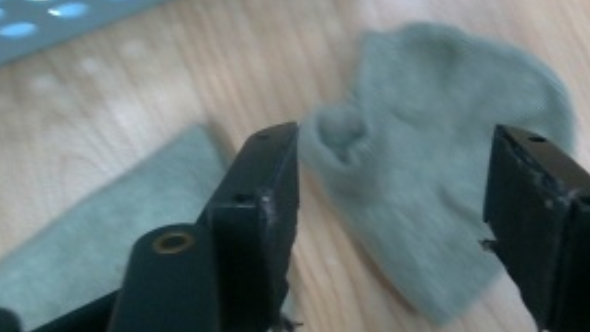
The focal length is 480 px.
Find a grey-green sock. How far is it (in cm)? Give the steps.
Pixel: (442, 175)
Opposite edges: (365, 250), (509, 44)
Apparent size = sqrt((509 - 365)**2 + (250 - 44)**2) = 251 px
Real size ~ 7.7 cm
Depth = focal length * real size / apparent size = 480 * 7.7 / 251 = 14.7 cm
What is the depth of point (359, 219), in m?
0.149
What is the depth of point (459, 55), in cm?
14.3
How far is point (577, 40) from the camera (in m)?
0.169
